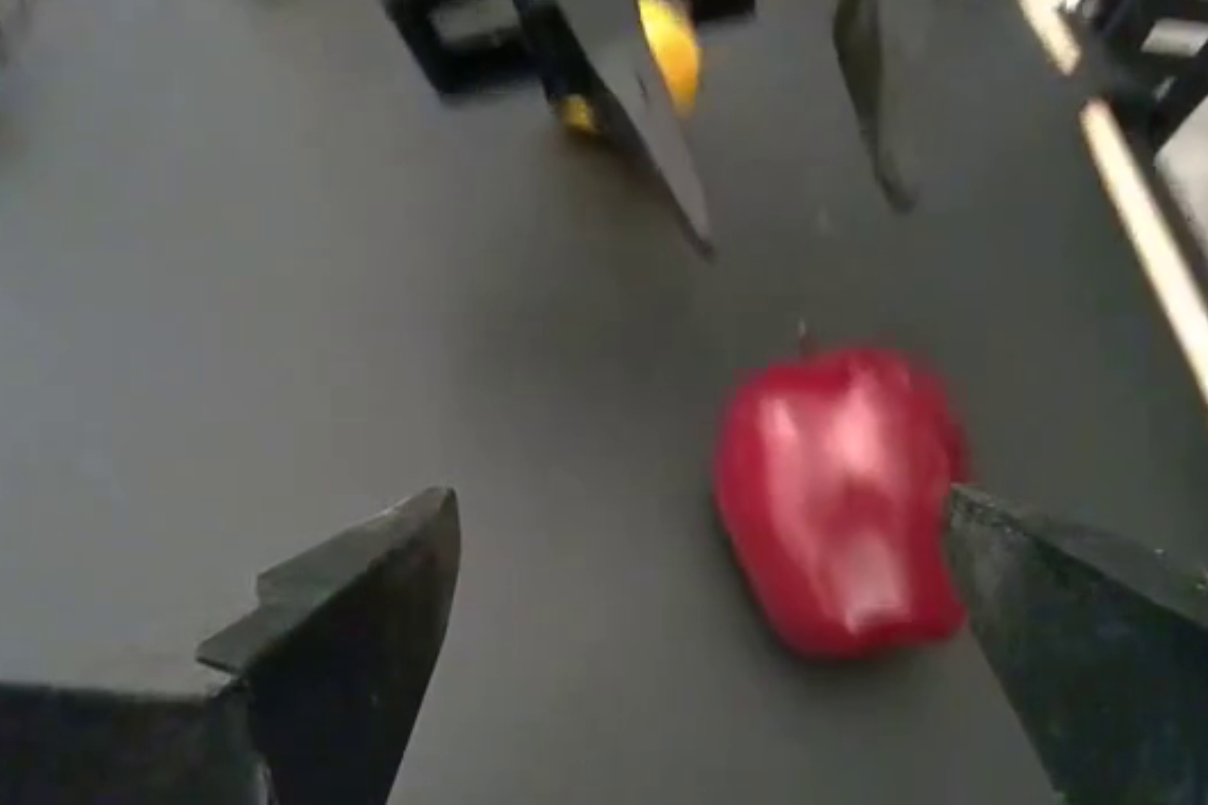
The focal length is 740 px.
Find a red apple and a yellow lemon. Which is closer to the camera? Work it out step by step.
Red apple: at (842, 448), depth ≈ 17.9 cm
Yellow lemon: at (671, 37), depth ≈ 29.8 cm
Compare the depths: 17.9 < 29.8
Closer to the camera: red apple
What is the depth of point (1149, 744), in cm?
6.6
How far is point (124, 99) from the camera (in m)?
0.313
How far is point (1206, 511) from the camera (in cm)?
25.9
